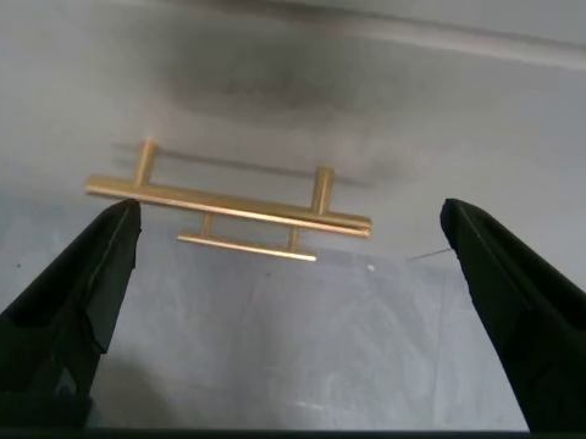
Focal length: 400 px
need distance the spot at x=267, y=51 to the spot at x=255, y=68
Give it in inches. 0.5 inches
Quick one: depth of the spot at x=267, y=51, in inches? 5.5 inches
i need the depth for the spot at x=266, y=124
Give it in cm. 19.6 centimeters
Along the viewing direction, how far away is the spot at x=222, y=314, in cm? 62.5 centimeters
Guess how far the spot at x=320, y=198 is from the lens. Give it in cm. 23.8 centimeters
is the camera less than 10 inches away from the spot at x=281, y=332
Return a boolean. false
